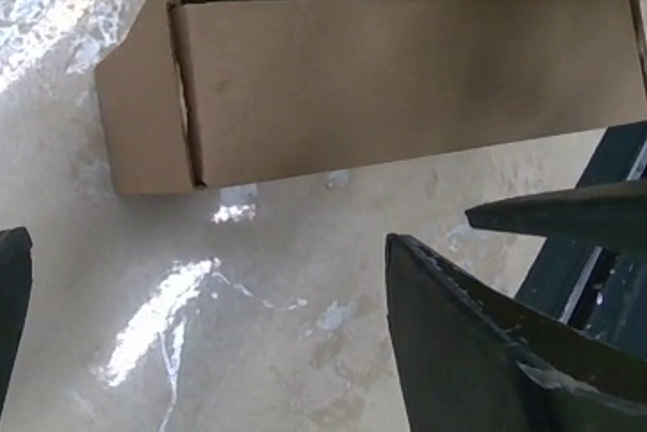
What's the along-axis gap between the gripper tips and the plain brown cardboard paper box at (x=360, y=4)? ~0.081 metres
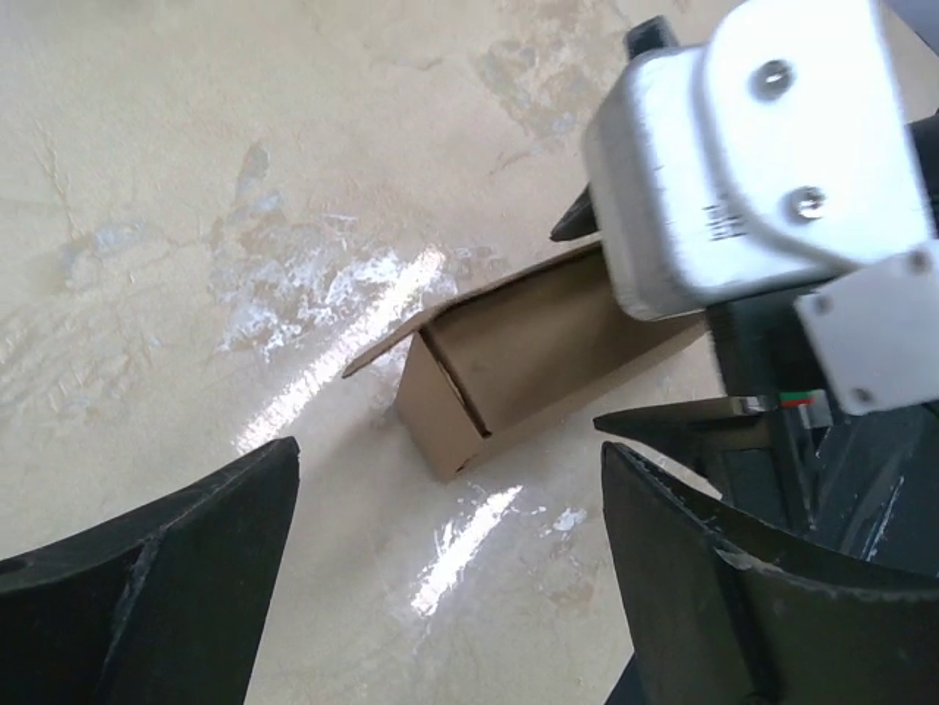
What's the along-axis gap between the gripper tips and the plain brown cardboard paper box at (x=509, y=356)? ~0.068 metres
